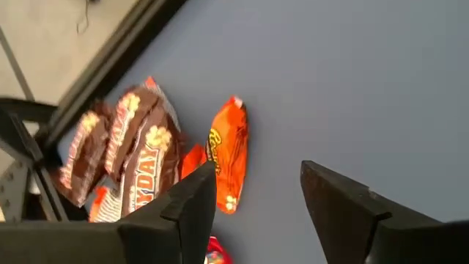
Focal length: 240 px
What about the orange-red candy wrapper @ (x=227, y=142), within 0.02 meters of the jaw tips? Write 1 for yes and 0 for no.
0
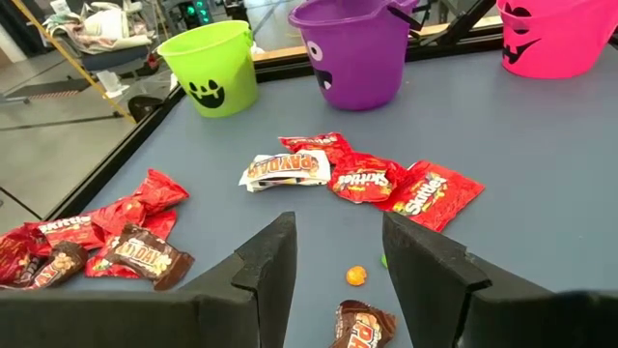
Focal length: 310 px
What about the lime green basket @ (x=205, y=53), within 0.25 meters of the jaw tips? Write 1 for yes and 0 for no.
0
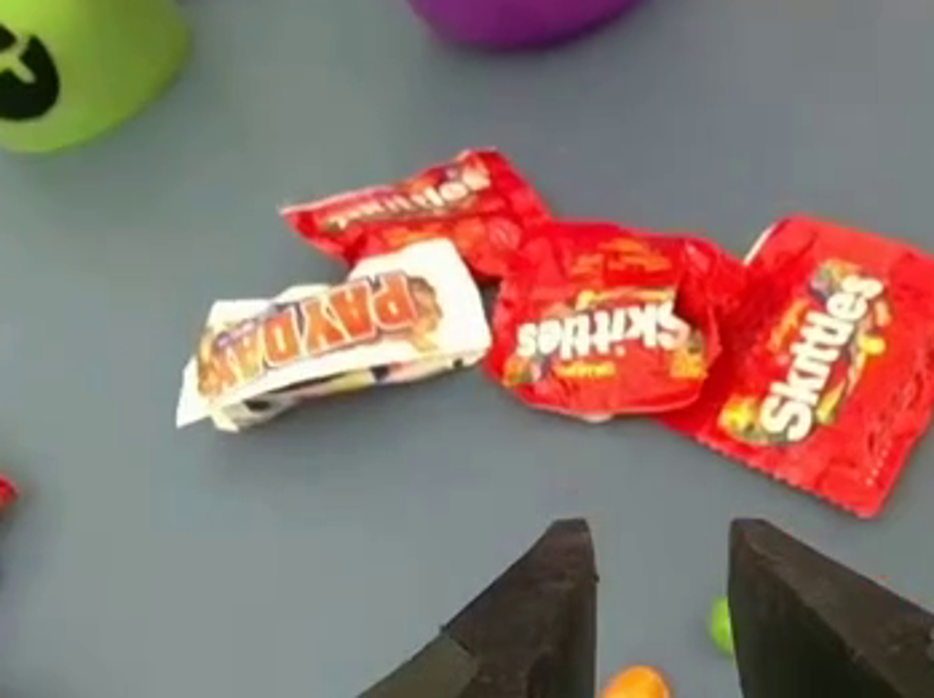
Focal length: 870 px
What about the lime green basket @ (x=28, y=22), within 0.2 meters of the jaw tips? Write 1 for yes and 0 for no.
0
